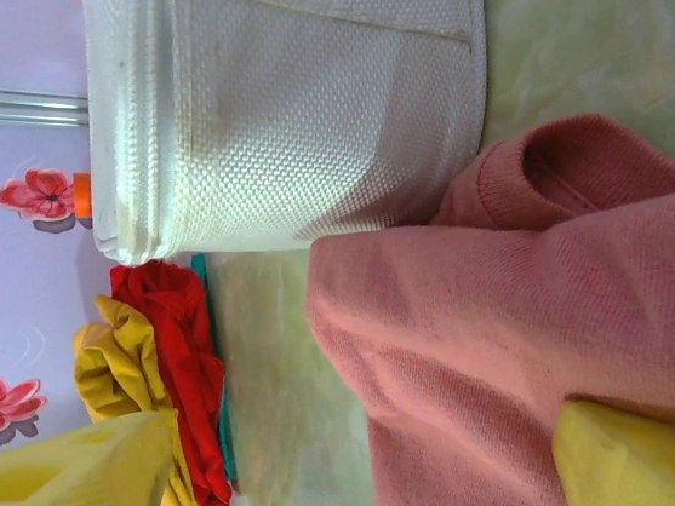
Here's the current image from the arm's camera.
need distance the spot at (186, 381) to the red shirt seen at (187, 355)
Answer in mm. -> roughly 21 millimeters
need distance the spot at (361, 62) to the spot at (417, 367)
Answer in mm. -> roughly 73 millimeters
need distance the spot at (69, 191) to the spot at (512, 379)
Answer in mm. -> roughly 693 millimeters
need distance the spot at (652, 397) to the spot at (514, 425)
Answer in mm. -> roughly 32 millimeters
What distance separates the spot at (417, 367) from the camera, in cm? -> Close to 11.5 centimeters.
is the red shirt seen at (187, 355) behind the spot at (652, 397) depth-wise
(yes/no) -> Yes
